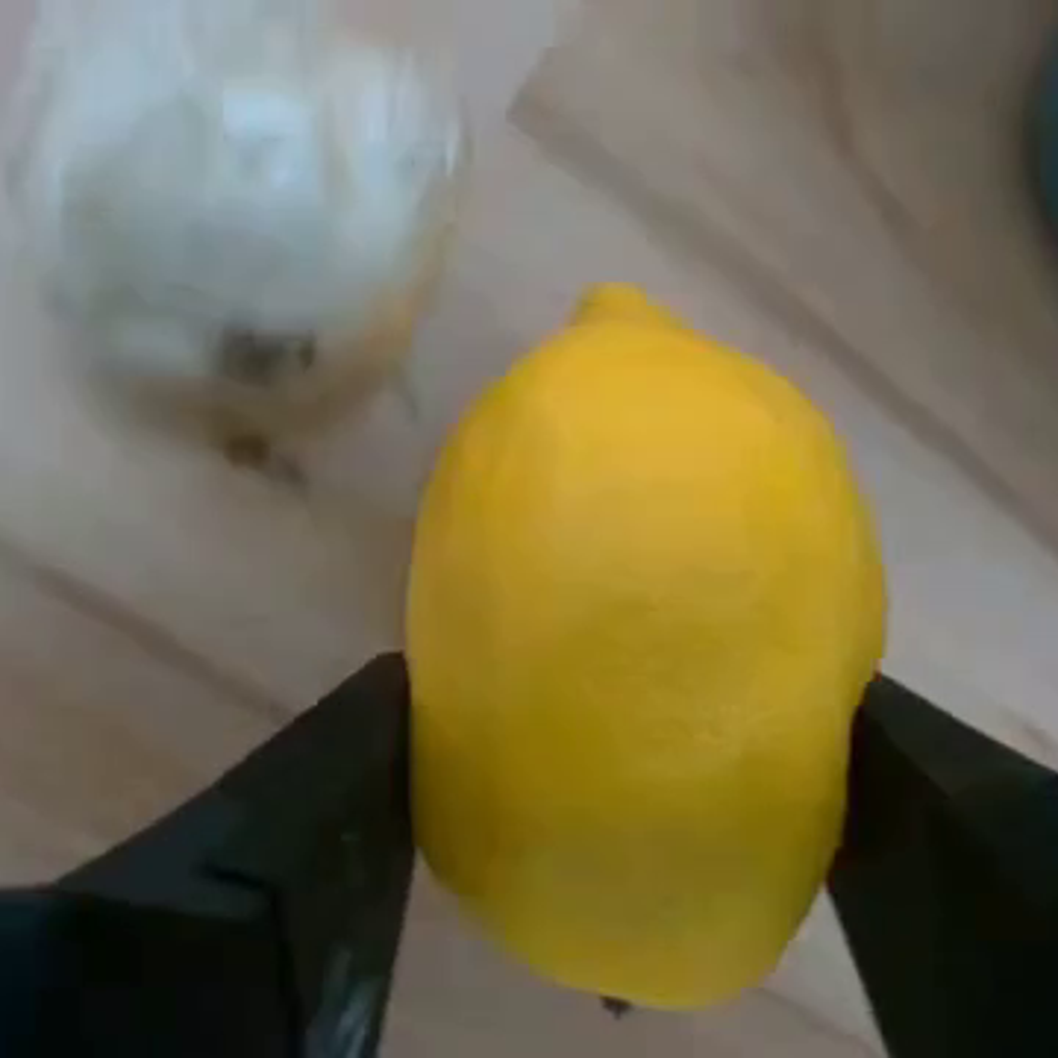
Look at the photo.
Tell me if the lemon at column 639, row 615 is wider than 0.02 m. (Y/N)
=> Y
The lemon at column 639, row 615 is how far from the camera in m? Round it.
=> 0.08 m
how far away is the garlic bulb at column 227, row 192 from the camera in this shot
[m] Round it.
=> 0.08 m
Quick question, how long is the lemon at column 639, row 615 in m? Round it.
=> 0.06 m
